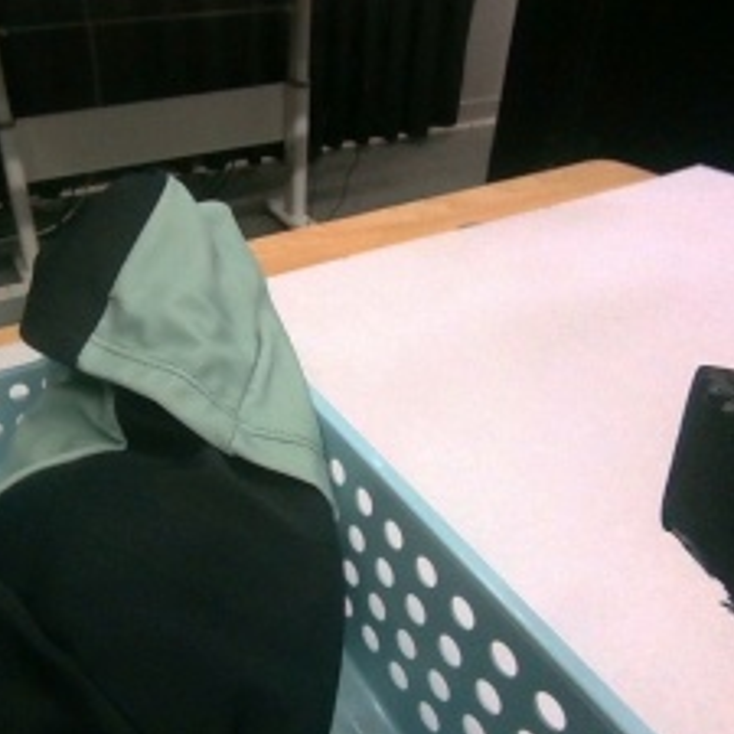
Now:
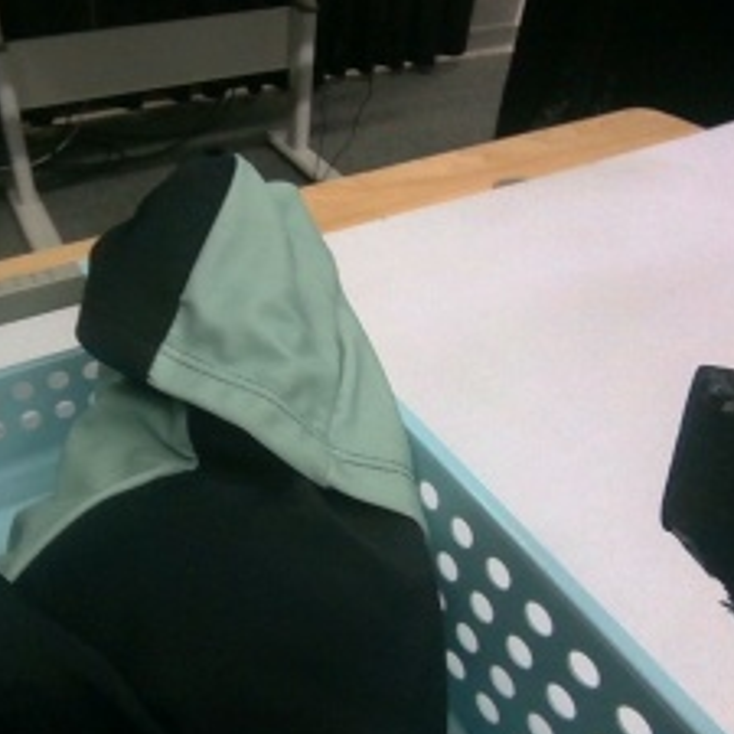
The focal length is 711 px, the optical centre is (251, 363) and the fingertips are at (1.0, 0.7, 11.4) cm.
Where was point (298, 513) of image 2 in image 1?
[210, 482]
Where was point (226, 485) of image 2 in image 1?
[148, 460]
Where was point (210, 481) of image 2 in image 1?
[135, 457]
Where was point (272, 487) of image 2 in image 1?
[189, 462]
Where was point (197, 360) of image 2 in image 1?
[121, 346]
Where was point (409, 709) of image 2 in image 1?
[301, 652]
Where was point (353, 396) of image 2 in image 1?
[266, 380]
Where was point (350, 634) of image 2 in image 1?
[246, 581]
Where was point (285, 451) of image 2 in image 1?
[193, 421]
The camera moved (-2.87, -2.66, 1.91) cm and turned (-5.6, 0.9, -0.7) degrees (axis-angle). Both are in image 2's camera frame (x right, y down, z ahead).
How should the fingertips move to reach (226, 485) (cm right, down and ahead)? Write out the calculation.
Match in image 1: (148, 460)
Lens distortion: small
Without the rotation = (148, 460) rotated by (5.6, -0.9, 0.7) degrees = (137, 389)
Shift in y = 389 − 485 = -96 px
Pixels from centre = 389 − 363 = 26 px
Depth = (focal length × move down − pixels from centre × move ahead) / shift = (711 × (-2.66) − 26 × 1.91) / (-96) = (-1891.26 − 49.66) / (-96) = -1940.92 / (-96) = 20.2 cm
Right of the camera = (x − centre x) × depth / focal length = (226 − 251) × 20.2 / 711 = -0.7 cm
Down from the camera = (y − centre y) × depth / focal length = (485 − 363) × 20.2 / 711 = 3.5 cm
Offset = (right, down, depth) − fingertips = (-0.7, 3.5, 20.2) − (1.0, 0.7, 11.4) = (-1.7, 2.8, 8.8) cm
Between the fingers? no
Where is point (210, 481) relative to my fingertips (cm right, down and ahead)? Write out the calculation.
Match in image 1: (135, 457)
Lens distortion: small
Without the rotation = (135, 457) rotated by (5.6, -0.9, 0.7) degrees = (124, 386)
Shift in y = 386 − 481 = -95 px
Pixels from centre = 386 − 363 = 23 px
Depth = (focal length × move down − pixels from centre × move ahead) / shift = (711 × (-2.66) − 23 × 1.91) / (-95) = (-1891.26 − 43.93) / (-95) = -1935.19 / (-95) = 20.4 cm
Right of the camera = (x − centre x) × depth / focal length = (210 − 251) × 20.4 / 711 = -1.2 cm
Down from the camera = (y − centre y) × depth / focal length = (481 − 363) × 20.4 / 711 = 3.4 cm
Offset = (right, down, depth) − fingertips = (-1.2, 3.4, 20.4) − (1.0, 0.7, 11.4) = (-2.2, 2.7, 9.0) cm
Between the fingers? no
